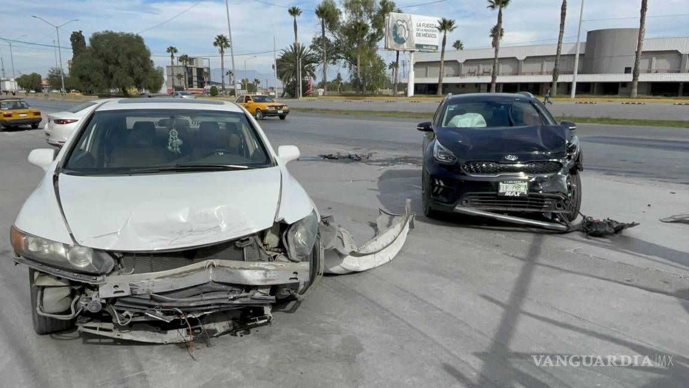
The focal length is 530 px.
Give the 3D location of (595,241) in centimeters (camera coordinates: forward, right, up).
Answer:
(602, 287, -54)

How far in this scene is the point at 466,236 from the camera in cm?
635

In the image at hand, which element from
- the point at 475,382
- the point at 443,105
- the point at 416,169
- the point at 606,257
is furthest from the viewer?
the point at 416,169

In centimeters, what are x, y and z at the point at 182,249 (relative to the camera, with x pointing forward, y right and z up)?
(328, -101, -34)

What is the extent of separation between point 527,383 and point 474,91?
7795cm

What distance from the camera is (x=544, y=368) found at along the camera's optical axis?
3.33m

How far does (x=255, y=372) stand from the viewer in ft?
10.7

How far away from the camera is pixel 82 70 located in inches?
3095

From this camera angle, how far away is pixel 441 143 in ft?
22.0

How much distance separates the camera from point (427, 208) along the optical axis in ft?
23.0

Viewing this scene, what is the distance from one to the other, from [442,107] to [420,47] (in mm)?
61072

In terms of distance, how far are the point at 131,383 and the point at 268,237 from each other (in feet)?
4.03

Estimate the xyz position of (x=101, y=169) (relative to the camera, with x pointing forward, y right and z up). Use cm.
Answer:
(413, -190, 19)

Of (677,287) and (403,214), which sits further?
(403,214)

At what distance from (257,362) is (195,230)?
36.6 inches

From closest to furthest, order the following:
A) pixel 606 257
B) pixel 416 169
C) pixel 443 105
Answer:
pixel 606 257 → pixel 443 105 → pixel 416 169

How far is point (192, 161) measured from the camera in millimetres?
4410

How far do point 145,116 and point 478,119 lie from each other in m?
4.76

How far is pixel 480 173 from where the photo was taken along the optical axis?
616 cm

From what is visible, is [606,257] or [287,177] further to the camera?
[606,257]

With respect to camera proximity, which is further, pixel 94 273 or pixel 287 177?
pixel 287 177

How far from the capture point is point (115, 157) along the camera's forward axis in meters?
4.39

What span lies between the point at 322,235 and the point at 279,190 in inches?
35.8
